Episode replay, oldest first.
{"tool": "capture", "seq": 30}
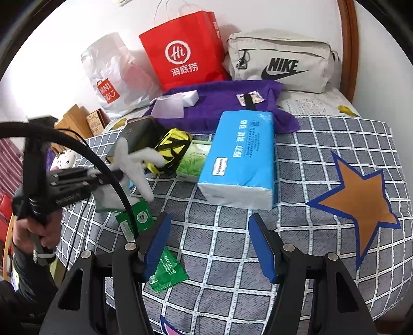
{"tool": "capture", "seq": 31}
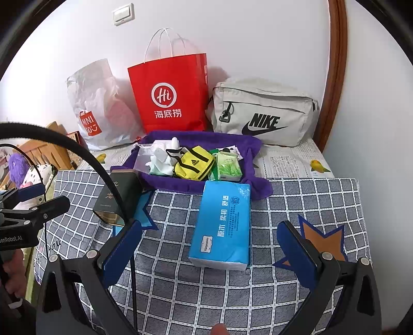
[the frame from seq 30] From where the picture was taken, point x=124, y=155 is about 210 millimetres away.
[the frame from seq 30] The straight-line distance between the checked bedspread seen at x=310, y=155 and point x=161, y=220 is 251 millimetres.
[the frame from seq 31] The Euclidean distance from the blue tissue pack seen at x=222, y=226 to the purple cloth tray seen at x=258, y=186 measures 143 millimetres.
